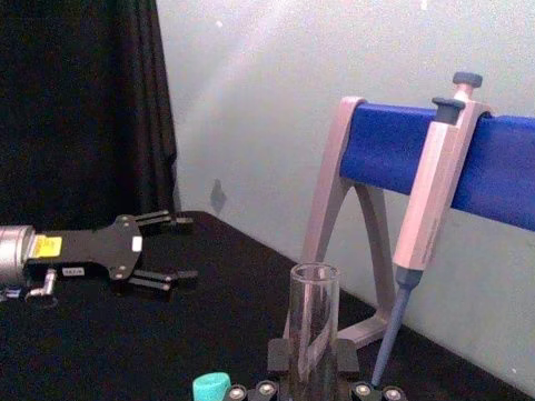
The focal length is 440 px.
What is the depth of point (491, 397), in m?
0.413
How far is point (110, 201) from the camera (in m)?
0.988
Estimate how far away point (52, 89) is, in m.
0.864
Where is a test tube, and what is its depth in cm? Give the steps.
Position in the image: (314, 313)
Edge pixels: (289, 351), (335, 351)
Size in pixels = 335 - 289 = 46 px
Physical size: about 1.5 cm
Distance = focal length * physical size / size in pixels = 440 * 1.5 / 46 = 14.3 cm
